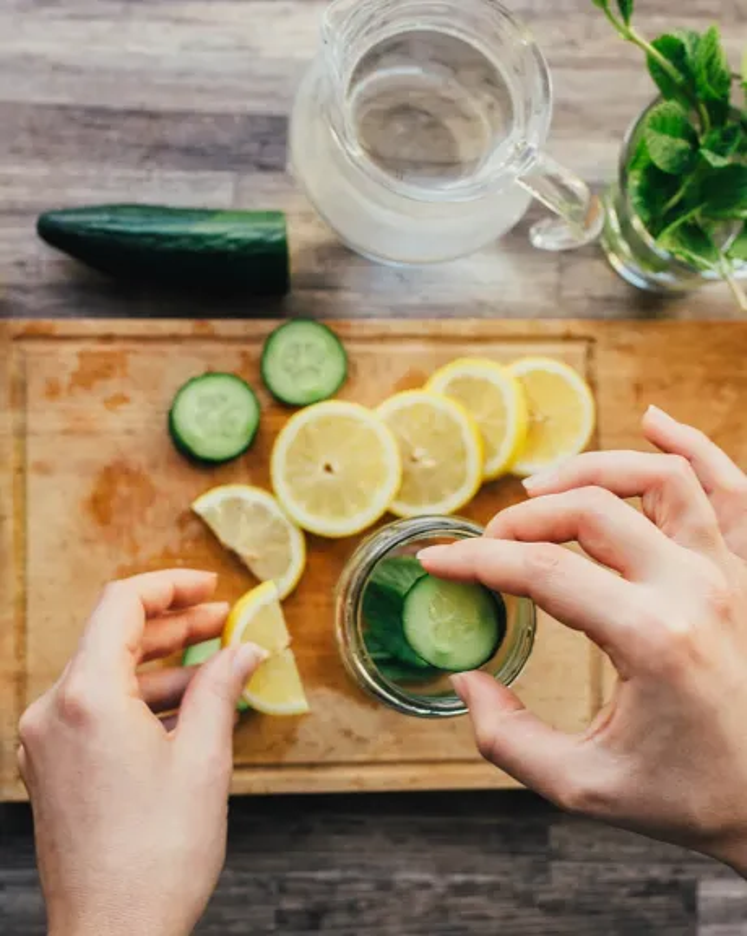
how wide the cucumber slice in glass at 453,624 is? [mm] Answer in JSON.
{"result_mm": 40}
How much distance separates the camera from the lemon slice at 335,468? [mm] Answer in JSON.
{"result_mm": 696}
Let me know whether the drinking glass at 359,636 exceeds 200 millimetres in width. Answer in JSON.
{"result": false}
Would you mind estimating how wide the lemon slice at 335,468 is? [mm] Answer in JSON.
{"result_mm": 57}
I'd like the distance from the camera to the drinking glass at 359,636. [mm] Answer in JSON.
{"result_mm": 651}
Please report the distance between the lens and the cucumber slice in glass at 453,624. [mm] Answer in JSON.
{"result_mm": 614}
